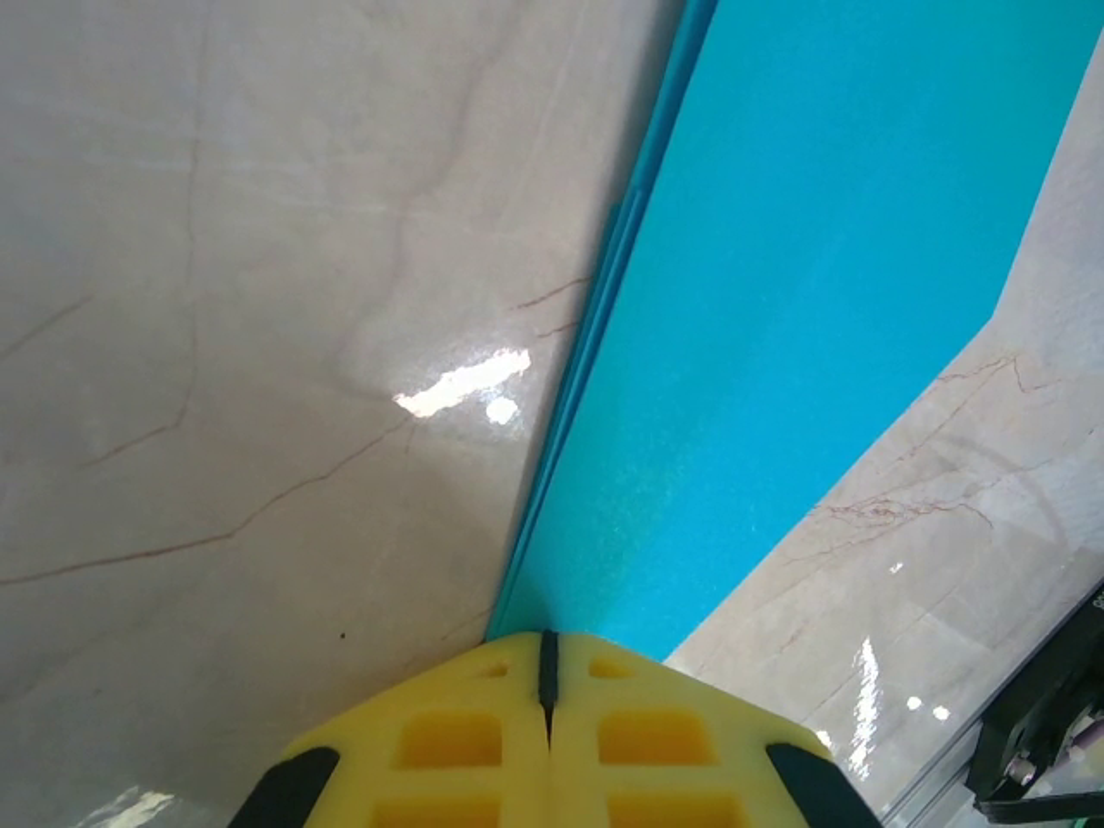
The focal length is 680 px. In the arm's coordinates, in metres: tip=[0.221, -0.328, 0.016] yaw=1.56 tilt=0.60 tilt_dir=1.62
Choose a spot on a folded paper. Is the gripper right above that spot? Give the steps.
Folded paper: pixel (828, 311)
Where the gripper would land: (537, 661)
Offset right in the image ≈ 0.050 m
Offset up in the image ≈ 0.043 m
Image right, in the arm's axes = (cos(yaw), sin(yaw)) = (cos(1.56), sin(1.56)) = (0.011, 1.000)
Image up, in the arm's axes = (-sin(yaw), cos(yaw)) = (-1.000, 0.011)
Move = offset right × image right + offset up × image up = 0.050 × (0.011, 1.000) + 0.043 × (-1.000, 0.011) = (-0.042, 0.050) m
New position = tip + move = (0.221, -0.328) + (-0.042, 0.050) = (0.179, -0.278) m
Distance to move = √((-0.042)² + 0.050²) = 0.065 m
Lined up (within 0.02 m)? 0.065 ≥ 0.02, so no
